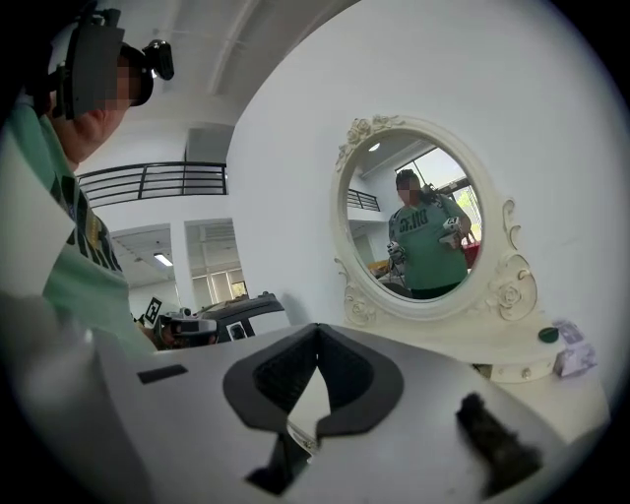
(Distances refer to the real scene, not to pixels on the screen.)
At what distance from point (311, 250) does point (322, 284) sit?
0.613ft

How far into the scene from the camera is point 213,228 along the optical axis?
8.674 feet

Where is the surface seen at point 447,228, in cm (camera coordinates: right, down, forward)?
(38.2, -7.1, 35.4)

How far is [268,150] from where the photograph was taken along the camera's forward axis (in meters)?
1.028

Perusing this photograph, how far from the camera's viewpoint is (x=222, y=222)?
240.9 cm

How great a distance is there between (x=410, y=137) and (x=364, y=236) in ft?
1.266

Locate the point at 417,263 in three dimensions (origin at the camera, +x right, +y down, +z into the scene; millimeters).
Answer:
(330, 34, 436)

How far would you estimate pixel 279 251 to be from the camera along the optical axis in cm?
107.7

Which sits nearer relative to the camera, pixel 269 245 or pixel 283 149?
pixel 283 149

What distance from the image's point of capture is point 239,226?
1955 mm

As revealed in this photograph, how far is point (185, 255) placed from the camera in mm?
1772

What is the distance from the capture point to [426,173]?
366mm

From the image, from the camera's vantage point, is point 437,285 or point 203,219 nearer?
point 437,285

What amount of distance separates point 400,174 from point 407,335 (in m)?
0.547

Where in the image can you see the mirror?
(423, 227)

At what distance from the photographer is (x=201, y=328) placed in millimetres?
224

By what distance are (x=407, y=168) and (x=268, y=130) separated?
1.192m

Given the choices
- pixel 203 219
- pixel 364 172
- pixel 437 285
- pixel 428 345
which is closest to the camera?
pixel 428 345
